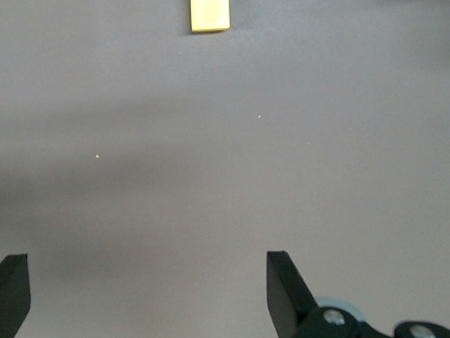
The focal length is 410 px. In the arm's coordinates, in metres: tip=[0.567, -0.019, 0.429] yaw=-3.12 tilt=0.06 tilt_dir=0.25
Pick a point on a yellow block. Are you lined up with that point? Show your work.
Yellow block: pixel (210, 8)
Where the gripper would land: (181, 116)
Offset right in the image ≈ 0.039 m
Offset up in the image ≈ 0.144 m
Image right, in the arm's axes = (cos(yaw), sin(yaw)) = (cos(-3.12), sin(-3.12)) = (-1.000, -0.022)
Image up, in the arm's axes = (-sin(yaw), cos(yaw)) = (0.022, -1.000)
Move = offset right × image right + offset up × image up = 0.039 × (-1.000, -0.022) + 0.144 × (0.022, -1.000) = (-0.036, -0.145) m
Target = tip + move = (0.567, -0.019) + (-0.036, -0.145) = (0.531, -0.164) m
Distance to move = √((-0.036)² + (-0.145)²) = 0.149 m
Lined up (within 0.02 m)? 0.149 ≥ 0.02, so no
